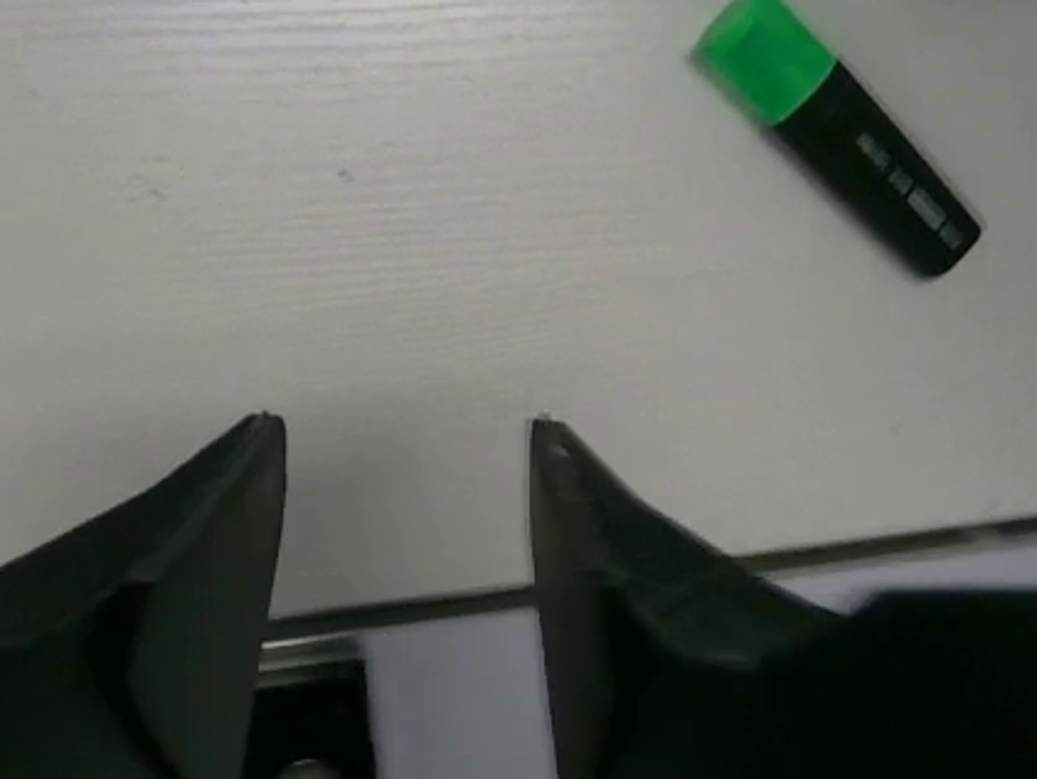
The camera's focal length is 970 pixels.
How much jaw opening does the green-black highlighter require? Use a full sentence.
The green-black highlighter is roughly 2.5 cm across.
Camera distance of the green-black highlighter? Use a full sentence.
Measured from the camera, the green-black highlighter is 27.1 cm away.
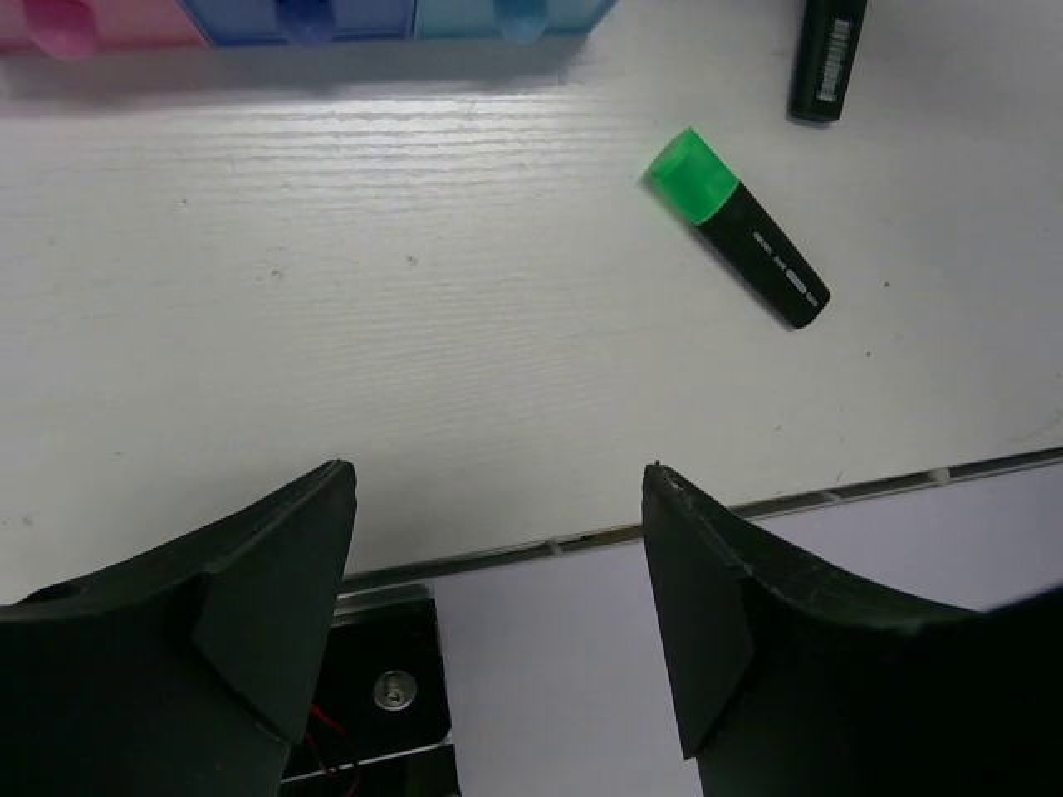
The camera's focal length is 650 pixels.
Camera distance of the green-black highlighter? Use a full sentence.
Measured from the camera, the green-black highlighter is 27.3 cm away.
